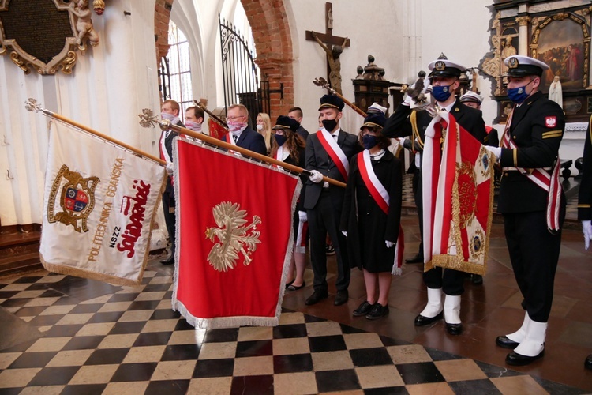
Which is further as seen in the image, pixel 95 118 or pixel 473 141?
pixel 95 118

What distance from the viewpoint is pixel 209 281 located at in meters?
2.99

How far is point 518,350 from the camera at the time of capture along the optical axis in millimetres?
2930

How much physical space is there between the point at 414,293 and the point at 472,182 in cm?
154

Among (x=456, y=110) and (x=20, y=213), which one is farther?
(x=20, y=213)

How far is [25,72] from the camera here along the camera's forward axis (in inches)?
217

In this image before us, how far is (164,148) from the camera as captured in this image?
16.5 feet

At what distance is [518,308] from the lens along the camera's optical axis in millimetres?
3779

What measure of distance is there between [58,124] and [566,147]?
10.8 metres

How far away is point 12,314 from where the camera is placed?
400 cm

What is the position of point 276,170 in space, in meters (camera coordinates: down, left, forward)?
(-0.20, 0.14, 3.36)

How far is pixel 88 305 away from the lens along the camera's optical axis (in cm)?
427

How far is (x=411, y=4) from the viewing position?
12.2 meters

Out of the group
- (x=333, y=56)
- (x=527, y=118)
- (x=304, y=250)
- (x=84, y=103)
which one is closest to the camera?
(x=527, y=118)

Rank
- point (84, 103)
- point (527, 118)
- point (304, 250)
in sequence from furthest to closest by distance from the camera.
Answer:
1. point (84, 103)
2. point (304, 250)
3. point (527, 118)

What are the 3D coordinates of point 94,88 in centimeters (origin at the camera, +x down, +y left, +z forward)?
(-131, 244, 566)

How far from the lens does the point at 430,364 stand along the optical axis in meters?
2.96

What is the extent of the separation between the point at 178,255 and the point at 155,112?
11.5 feet

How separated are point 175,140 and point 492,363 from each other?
2.40 metres

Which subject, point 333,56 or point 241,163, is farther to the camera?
point 333,56

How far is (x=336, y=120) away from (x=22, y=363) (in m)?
2.94

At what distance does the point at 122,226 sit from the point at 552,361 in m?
3.33

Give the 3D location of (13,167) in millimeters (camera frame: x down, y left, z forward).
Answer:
(-368, 3520, 5820)
